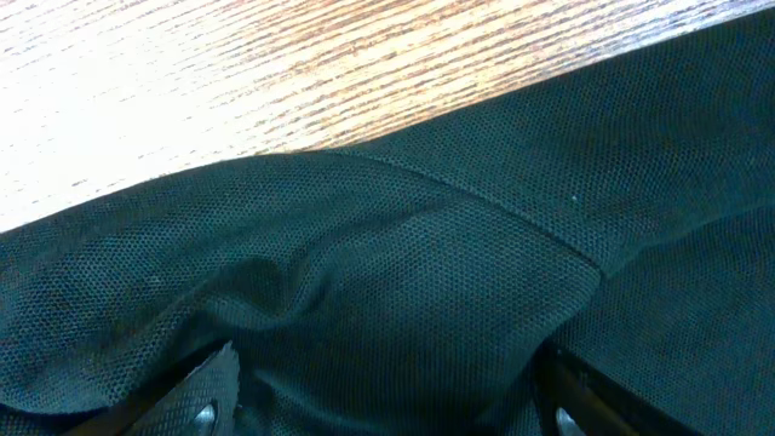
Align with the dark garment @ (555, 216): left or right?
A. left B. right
B. right
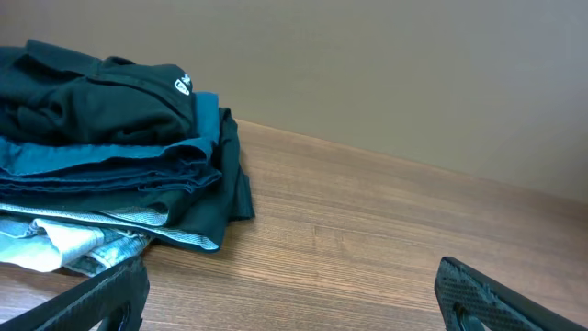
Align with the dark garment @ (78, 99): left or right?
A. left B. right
A. left
